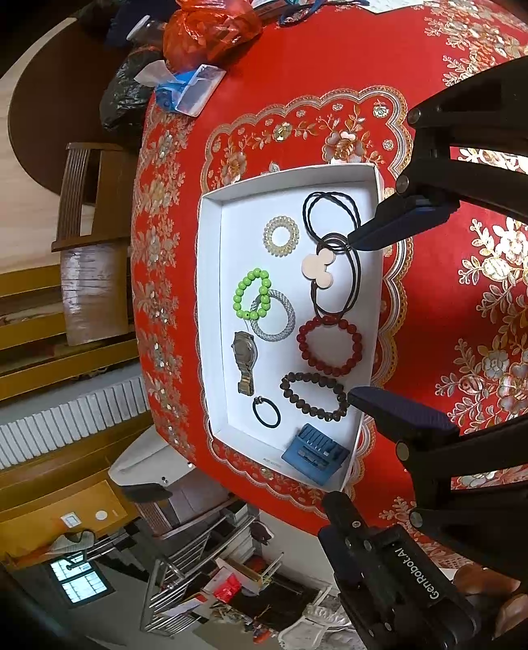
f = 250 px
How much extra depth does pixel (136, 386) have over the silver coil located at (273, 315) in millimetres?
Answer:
663 mm
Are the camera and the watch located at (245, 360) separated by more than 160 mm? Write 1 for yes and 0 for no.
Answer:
1
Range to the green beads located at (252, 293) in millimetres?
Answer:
285 mm
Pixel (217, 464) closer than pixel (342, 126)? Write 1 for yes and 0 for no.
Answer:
0
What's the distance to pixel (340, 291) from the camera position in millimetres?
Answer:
229 mm
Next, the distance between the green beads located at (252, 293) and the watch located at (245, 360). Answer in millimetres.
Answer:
81 mm
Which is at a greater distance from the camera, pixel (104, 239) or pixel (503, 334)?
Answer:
pixel (104, 239)
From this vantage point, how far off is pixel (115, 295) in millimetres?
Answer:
758 mm
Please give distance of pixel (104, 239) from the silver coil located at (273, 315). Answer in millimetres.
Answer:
716 mm
